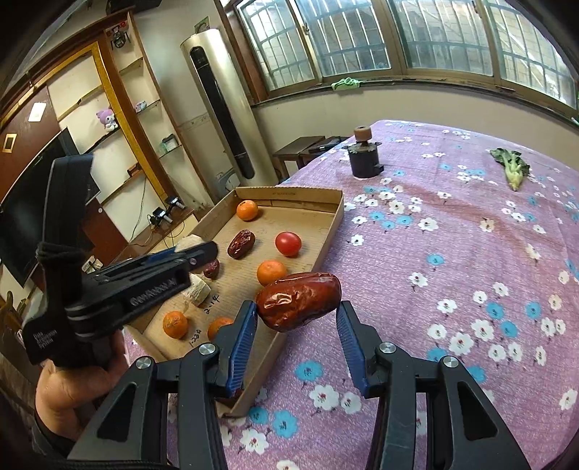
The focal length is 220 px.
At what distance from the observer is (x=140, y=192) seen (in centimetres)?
160.6

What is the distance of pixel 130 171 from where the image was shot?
1.443 m

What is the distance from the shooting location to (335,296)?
0.118 metres

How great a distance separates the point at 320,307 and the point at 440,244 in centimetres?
20.6

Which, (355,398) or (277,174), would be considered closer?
(355,398)

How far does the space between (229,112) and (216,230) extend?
64.97 inches

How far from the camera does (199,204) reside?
80.24 inches

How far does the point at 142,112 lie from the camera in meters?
1.286

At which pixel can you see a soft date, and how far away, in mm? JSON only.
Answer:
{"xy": [299, 301], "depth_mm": 112}

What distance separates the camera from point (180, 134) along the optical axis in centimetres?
155.3

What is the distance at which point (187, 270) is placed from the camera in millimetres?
130

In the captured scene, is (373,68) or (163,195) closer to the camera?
(373,68)

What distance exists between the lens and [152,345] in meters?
0.225

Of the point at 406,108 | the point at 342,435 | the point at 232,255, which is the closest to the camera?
the point at 342,435

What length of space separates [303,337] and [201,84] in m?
1.997

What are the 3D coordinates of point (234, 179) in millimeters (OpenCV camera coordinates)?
(-644, -739, 2215)

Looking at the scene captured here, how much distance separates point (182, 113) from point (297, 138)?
43.70 inches

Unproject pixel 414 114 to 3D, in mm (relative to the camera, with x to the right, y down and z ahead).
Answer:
(701, -791, 995)
